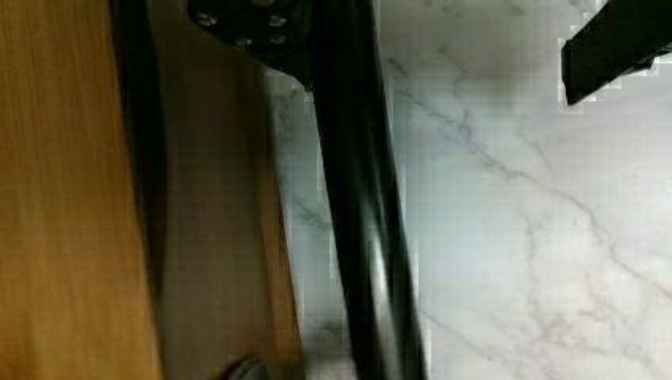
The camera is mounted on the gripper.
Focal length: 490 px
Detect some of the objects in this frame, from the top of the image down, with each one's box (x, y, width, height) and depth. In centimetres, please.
black cylindrical pole: [309, 0, 117, 380], 14.3 cm
black plastic part: [109, 0, 57, 329], 11.3 cm

